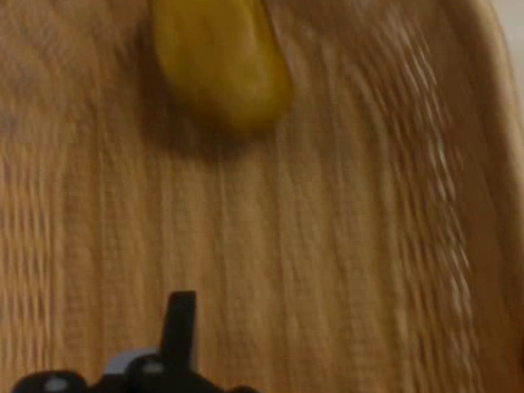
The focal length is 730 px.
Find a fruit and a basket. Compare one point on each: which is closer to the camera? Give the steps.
Fruit: at (216, 36), depth ~ 31.7 cm
Basket: at (28, 254), depth ~ 35.7 cm
Compare the depths: 31.7 < 35.7
Answer: fruit
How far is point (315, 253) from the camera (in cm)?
34.6
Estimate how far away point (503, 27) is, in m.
0.36
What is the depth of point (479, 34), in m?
0.29
